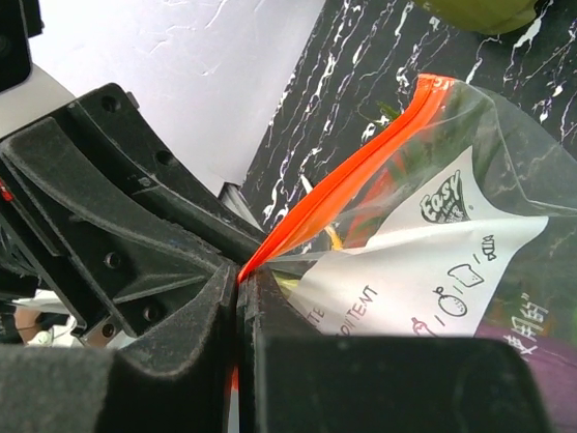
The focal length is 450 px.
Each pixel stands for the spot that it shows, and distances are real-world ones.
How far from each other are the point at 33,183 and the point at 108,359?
155 mm

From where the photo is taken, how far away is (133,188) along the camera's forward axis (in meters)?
0.180

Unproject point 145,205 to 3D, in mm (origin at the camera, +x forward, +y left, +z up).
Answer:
(178, 57, 4)

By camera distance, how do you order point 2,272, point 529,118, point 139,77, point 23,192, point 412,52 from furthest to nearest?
1. point 139,77
2. point 412,52
3. point 529,118
4. point 2,272
5. point 23,192

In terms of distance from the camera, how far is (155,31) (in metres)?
0.660

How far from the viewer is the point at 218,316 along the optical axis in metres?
0.096

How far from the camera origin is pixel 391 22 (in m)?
0.564

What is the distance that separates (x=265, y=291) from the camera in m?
0.113

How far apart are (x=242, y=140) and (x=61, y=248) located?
0.641 metres

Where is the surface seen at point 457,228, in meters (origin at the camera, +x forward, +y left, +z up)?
(0.155, -0.057, -0.004)

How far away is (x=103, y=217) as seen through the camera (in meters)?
0.162

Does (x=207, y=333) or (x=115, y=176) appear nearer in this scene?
(x=207, y=333)

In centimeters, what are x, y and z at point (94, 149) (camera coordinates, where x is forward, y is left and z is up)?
(18.0, 8.0, 2.7)

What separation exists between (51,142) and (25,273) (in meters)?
0.133

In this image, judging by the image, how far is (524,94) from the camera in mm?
395

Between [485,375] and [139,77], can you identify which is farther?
[139,77]

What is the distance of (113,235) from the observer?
0.599 feet

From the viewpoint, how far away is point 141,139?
0.184m

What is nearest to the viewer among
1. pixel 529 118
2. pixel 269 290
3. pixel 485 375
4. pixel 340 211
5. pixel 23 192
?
pixel 485 375

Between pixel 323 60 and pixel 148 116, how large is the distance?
0.290 m

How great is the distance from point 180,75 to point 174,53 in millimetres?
34

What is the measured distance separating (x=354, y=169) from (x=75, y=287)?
0.419ft

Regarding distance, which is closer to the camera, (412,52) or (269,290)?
(269,290)
